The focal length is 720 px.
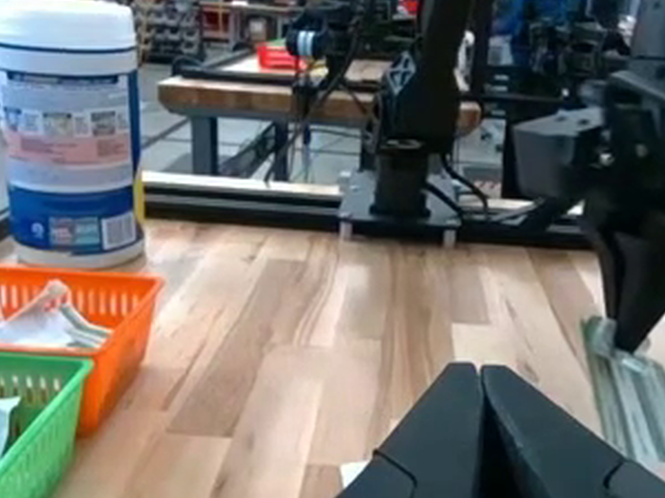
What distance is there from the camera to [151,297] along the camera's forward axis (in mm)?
478

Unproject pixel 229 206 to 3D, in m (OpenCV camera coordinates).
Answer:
(-0.107, -0.044, 0.794)

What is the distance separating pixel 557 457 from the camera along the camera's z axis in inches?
2.79

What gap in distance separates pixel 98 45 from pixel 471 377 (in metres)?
0.577

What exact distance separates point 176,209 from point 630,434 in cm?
53.6

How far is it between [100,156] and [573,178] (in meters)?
0.423

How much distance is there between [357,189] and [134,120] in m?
0.272

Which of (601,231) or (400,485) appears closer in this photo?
(400,485)

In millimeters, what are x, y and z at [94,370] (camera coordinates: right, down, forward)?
(-124, 65, 395)

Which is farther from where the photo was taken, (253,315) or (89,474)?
(253,315)

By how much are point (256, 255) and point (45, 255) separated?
180mm

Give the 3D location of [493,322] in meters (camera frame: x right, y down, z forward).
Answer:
(0.132, 0.060, 0.574)

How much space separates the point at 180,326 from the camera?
55.1 centimetres

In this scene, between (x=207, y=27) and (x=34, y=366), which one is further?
(x=207, y=27)

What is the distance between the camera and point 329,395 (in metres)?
0.463

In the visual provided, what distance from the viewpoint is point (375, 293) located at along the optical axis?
0.622 metres

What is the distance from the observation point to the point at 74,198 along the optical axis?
0.625 m

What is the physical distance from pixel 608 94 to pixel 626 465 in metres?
0.298

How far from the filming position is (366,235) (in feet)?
2.506

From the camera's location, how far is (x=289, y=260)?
69.2 cm

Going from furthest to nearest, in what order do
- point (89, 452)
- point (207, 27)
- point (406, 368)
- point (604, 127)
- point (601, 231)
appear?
point (207, 27) → point (406, 368) → point (89, 452) → point (601, 231) → point (604, 127)

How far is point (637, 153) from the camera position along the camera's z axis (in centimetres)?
32.5

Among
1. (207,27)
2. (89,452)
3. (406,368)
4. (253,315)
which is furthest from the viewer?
(207,27)
